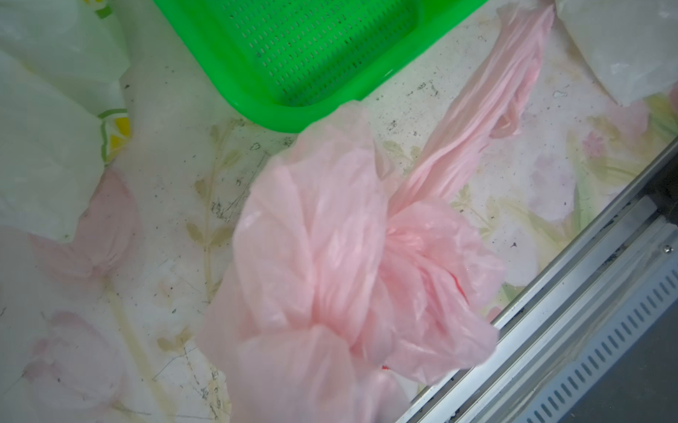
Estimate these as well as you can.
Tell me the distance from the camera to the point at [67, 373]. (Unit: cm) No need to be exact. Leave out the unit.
26
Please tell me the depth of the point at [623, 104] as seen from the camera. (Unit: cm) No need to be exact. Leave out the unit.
30
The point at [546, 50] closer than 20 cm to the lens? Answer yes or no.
no
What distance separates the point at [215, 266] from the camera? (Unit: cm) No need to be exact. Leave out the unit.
27
